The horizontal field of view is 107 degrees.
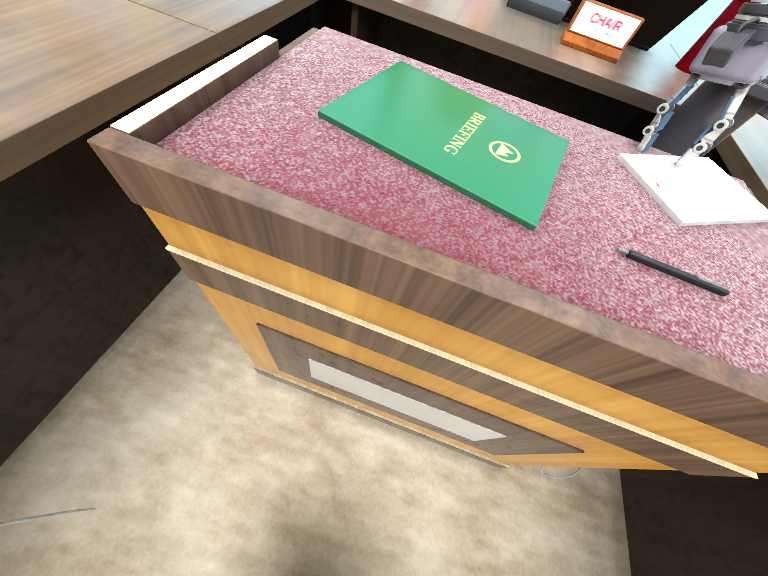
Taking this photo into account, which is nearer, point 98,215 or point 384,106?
point 384,106

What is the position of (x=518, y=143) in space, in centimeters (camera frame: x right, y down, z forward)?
(19.6, -21.0, 41.9)

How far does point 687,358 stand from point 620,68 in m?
1.04

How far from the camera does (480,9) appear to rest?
91.3 centimetres

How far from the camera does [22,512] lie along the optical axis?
27.68 inches

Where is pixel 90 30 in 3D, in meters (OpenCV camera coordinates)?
(-0.480, -0.421, 0.470)

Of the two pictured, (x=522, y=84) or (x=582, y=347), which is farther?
(x=522, y=84)

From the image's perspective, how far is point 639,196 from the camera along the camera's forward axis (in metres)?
0.42

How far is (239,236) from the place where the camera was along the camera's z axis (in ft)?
1.02

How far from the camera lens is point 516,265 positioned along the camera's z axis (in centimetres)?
30.6

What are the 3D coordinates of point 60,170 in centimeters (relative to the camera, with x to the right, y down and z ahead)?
(-68.9, -25.0, 61.2)

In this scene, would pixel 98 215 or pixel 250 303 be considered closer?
pixel 250 303

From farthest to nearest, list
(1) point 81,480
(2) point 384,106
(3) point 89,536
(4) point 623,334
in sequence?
(1) point 81,480 > (3) point 89,536 > (2) point 384,106 > (4) point 623,334

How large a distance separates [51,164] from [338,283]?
0.73 meters

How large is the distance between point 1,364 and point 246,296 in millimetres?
687

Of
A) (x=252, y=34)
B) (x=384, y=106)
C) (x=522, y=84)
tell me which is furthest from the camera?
(x=522, y=84)

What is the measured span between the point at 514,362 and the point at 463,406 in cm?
23.1

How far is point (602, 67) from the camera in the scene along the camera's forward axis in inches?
32.95

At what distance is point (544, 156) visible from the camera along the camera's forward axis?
0.41m

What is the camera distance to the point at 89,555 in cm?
68.7

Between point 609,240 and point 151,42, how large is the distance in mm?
770

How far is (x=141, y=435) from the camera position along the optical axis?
82.0 centimetres

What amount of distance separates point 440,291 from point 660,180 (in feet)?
1.44
